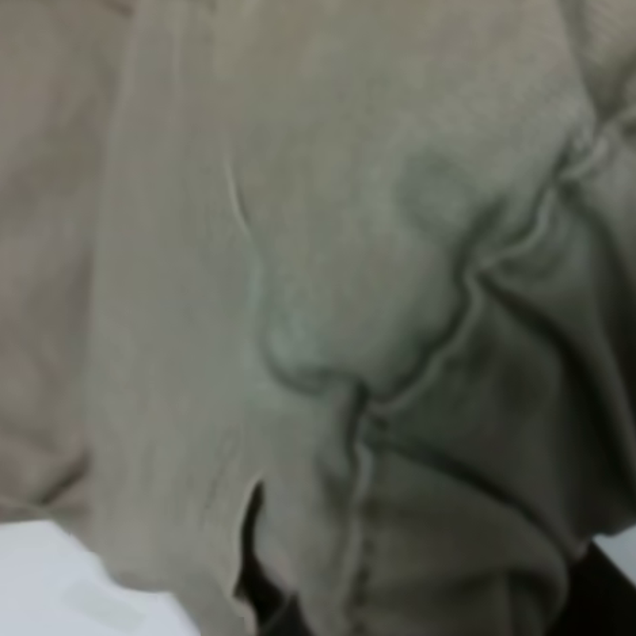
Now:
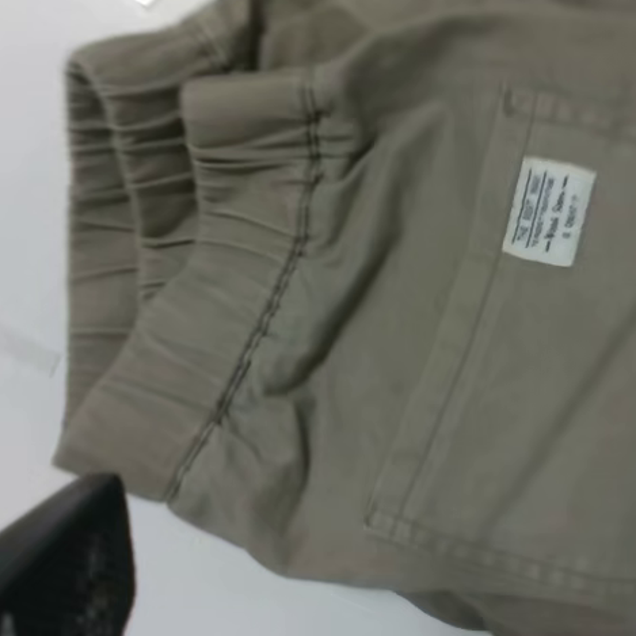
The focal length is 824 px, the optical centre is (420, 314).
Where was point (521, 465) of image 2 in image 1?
out of view
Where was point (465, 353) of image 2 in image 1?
out of view
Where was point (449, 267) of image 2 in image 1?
out of view
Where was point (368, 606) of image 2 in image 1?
out of view
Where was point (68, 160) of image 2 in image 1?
out of view
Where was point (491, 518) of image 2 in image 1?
out of view
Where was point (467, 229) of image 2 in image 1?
out of view
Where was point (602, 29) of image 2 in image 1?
out of view
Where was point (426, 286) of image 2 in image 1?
out of view
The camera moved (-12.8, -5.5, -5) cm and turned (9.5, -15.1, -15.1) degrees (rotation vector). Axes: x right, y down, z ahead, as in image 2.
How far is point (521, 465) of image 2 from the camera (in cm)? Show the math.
Match in image 1: out of view, so can't triangulate
Depth ≈ 31.9 cm
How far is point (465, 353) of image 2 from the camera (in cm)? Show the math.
Match in image 1: out of view, so can't triangulate
Depth ≈ 32.4 cm
